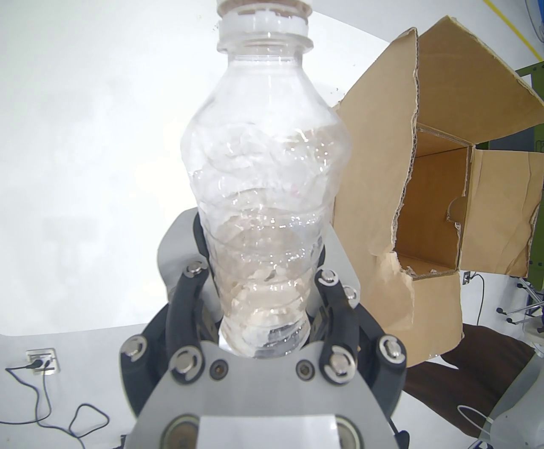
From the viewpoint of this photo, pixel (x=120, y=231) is 31cm away.
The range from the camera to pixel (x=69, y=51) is 26cm.
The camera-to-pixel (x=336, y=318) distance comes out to 7cm.
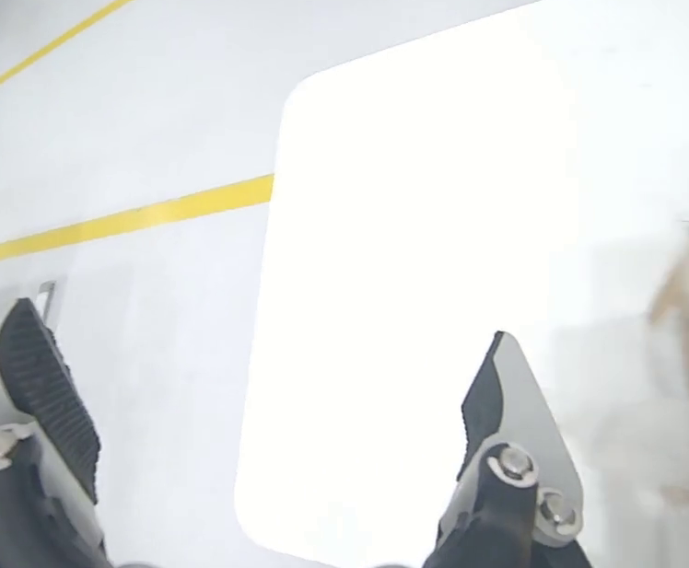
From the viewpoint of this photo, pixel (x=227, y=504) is 107cm away.
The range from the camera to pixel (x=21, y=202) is 199cm.
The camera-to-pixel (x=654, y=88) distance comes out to 44cm.
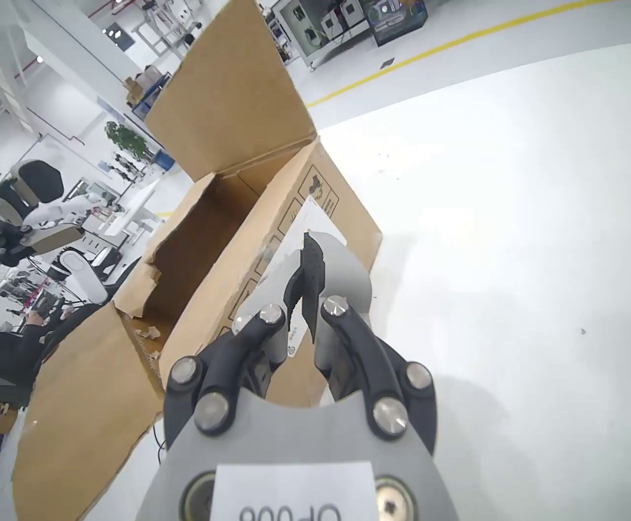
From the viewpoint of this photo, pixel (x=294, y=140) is 22cm away.
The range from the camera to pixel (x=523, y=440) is 14cm.
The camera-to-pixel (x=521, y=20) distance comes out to 130cm.
